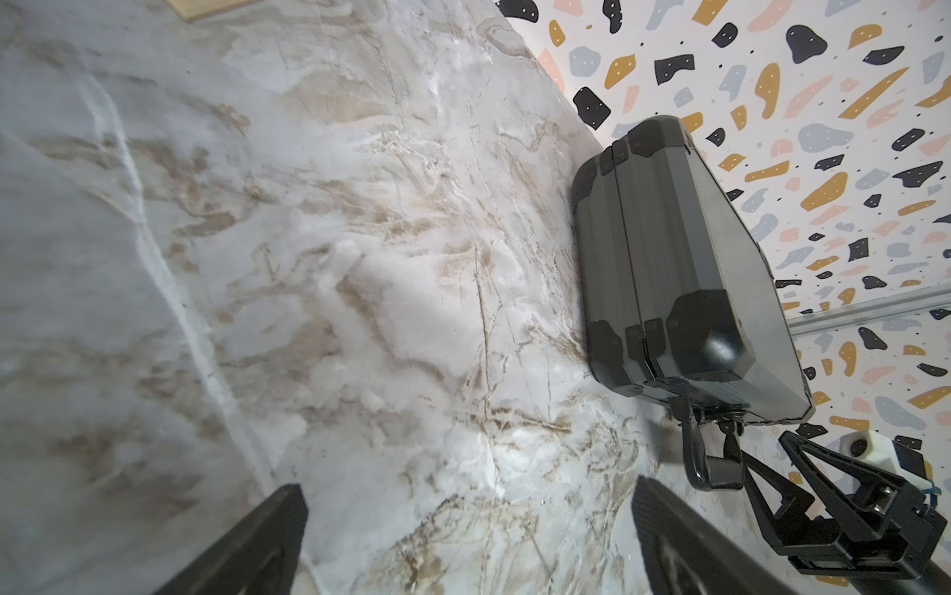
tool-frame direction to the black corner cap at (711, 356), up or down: down
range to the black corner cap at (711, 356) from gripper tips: 0.185 m
